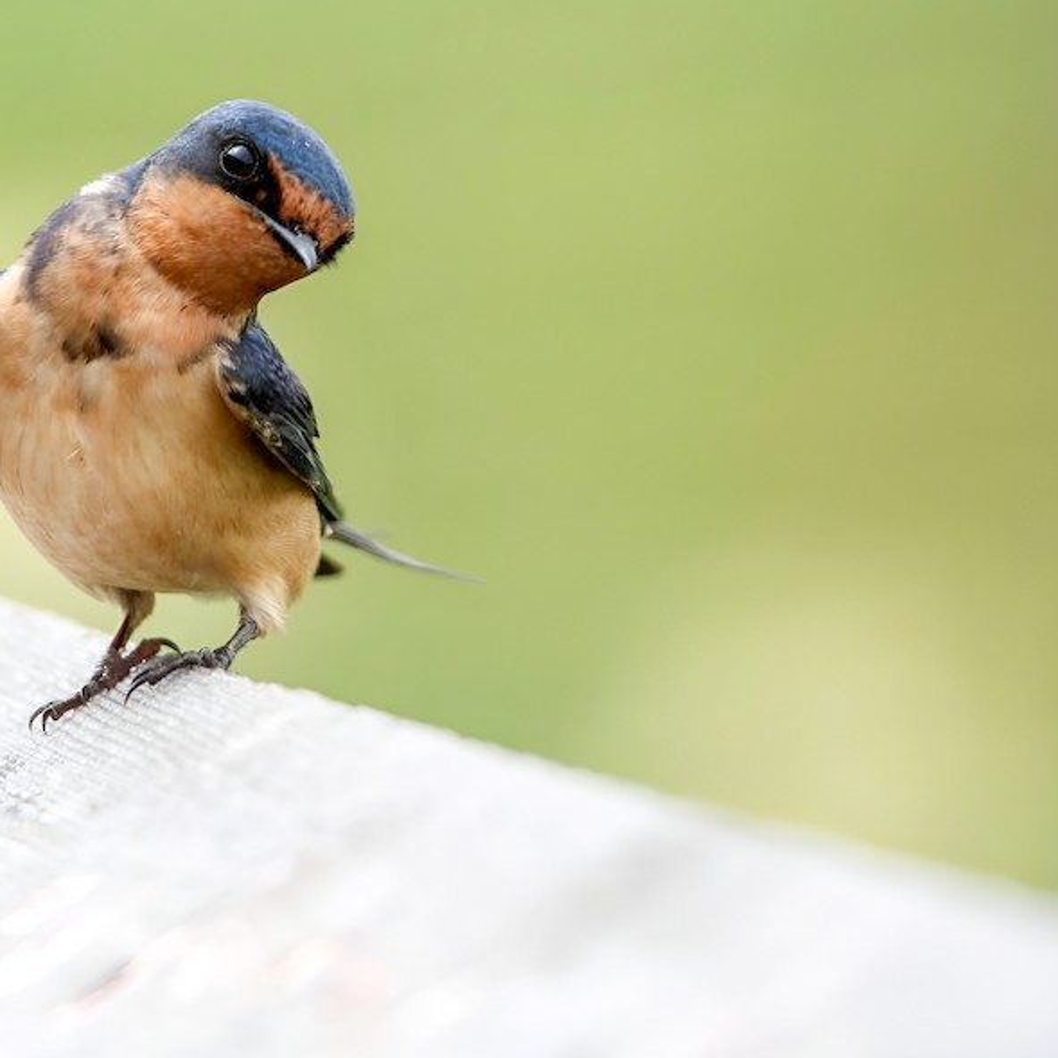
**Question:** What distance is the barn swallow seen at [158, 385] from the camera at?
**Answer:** 56.6 centimeters

